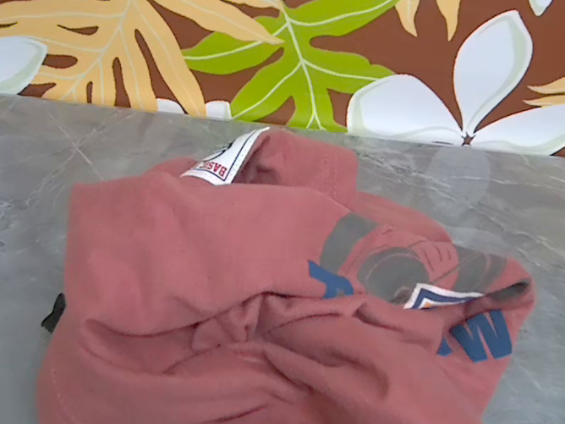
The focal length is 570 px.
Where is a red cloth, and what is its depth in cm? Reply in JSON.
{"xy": [239, 344], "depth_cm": 22.9}
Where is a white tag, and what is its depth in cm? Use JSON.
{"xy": [222, 164], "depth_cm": 25.9}
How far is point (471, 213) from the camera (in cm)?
41.5
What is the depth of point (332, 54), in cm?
50.2
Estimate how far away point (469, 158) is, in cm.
48.4
